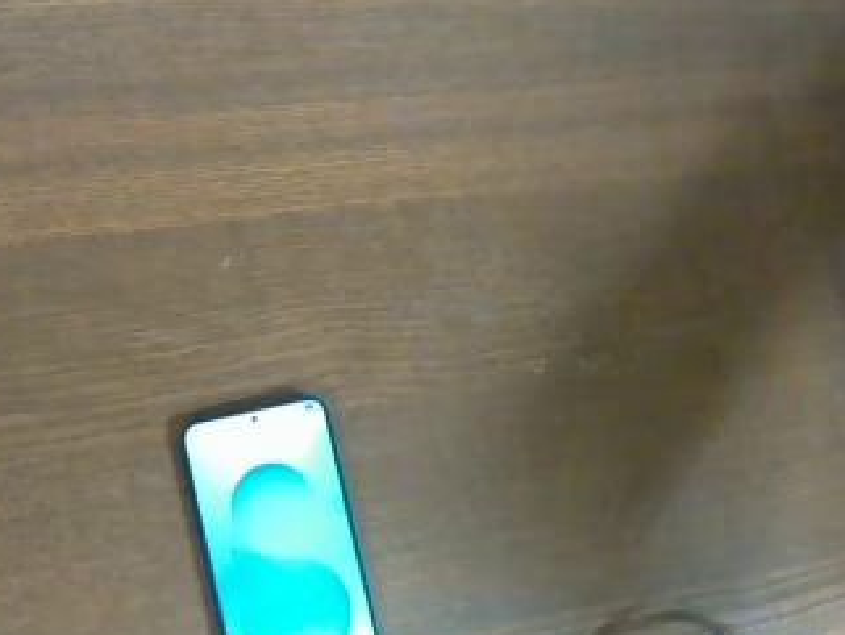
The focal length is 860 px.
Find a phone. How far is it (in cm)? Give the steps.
Location: (282, 552)
Opposite edges: (213, 585), (359, 552)
Size in pixels = √((359 - 213)² + (585 - 552)²) = 150 px
True size ≈ 7.5 cm
Depth = focal length · true size / size in pixels = 860 · 7.5 / 150 = 43.0 cm
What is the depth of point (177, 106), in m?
0.447
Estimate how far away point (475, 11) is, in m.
0.504
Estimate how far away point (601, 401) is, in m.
0.490
